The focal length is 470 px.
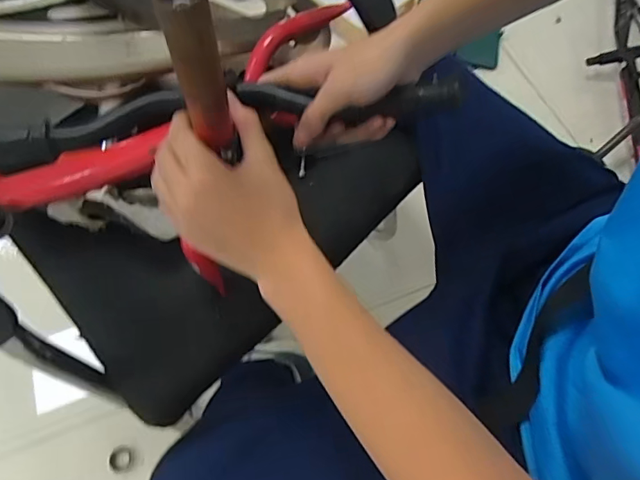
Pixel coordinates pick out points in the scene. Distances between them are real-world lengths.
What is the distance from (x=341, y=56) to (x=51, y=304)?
0.478 m

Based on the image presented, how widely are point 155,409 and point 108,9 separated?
0.450m

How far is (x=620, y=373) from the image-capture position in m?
0.304

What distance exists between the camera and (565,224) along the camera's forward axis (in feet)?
1.664

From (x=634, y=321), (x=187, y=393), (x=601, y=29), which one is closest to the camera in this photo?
(x=634, y=321)

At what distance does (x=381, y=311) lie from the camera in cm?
102.9

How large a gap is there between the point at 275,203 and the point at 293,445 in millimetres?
267

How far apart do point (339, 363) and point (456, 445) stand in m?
0.088

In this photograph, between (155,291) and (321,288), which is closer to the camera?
(321,288)

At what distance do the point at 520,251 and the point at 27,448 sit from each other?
3.100ft

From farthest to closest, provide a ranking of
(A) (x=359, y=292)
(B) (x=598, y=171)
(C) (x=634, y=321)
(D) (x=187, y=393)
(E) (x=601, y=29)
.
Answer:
(E) (x=601, y=29), (A) (x=359, y=292), (B) (x=598, y=171), (D) (x=187, y=393), (C) (x=634, y=321)

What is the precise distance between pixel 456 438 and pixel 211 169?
23.8 centimetres

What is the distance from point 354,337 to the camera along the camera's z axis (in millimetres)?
333

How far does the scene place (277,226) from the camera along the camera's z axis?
337 mm

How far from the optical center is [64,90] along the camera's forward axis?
0.530 meters

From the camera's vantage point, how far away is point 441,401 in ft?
1.024

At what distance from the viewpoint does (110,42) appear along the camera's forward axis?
525 millimetres

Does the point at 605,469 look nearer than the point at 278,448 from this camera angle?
Yes

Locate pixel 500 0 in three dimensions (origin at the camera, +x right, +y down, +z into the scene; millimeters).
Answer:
(146, -194, 372)

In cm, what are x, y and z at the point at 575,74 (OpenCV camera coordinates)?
(70.3, -45.8, 127.7)

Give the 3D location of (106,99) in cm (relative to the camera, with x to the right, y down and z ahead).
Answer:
(-25.6, -16.8, 55.0)

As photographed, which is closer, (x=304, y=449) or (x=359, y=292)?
(x=304, y=449)

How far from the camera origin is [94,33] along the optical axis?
20.46 inches
